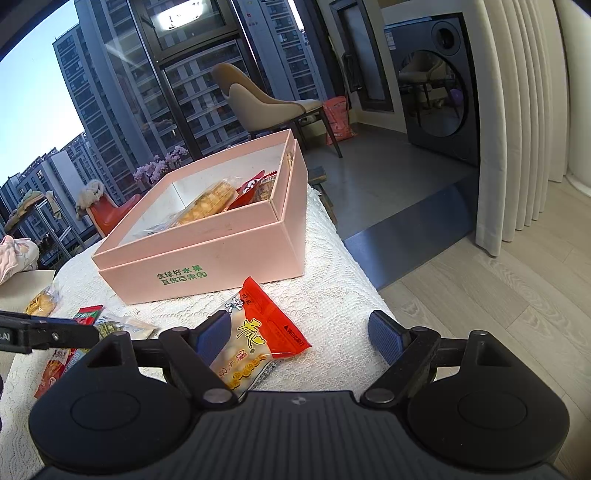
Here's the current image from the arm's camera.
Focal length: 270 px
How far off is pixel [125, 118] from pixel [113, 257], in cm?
231.7 centimetres.

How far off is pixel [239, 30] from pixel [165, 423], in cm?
238.4 centimetres.

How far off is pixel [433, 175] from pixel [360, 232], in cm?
57.2 centimetres.

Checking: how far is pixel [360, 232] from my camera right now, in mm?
1140 millimetres.

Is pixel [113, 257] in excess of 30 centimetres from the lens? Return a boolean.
False

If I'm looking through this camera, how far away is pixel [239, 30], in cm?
159.6 centimetres.

